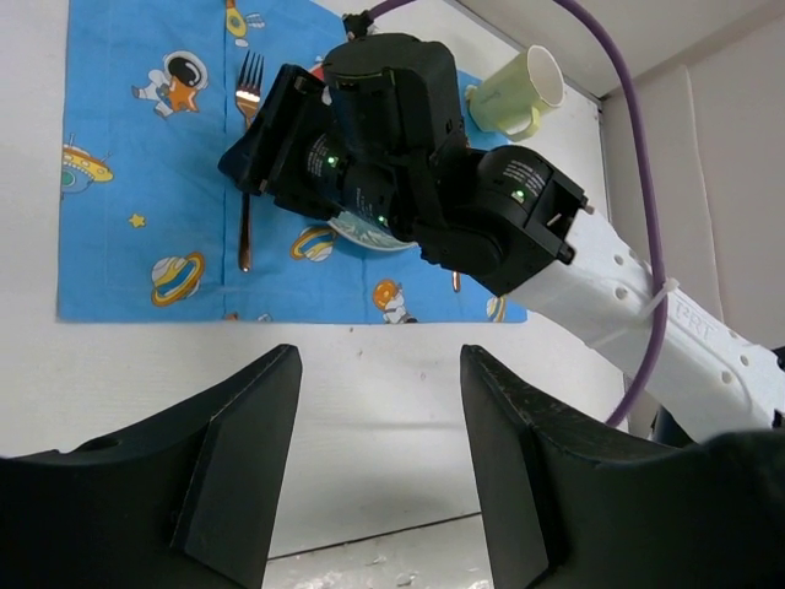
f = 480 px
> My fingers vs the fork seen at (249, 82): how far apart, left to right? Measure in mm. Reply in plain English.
Roughly 137 mm to the left for the fork seen at (249, 82).
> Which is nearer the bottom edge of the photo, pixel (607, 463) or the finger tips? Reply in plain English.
Pixel (607, 463) is nearer the bottom of the photo than the finger tips.
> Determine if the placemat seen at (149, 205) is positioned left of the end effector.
Yes
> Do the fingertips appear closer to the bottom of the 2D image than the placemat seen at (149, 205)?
Yes.
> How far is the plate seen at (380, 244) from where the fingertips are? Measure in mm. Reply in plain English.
Looks like 374 mm.
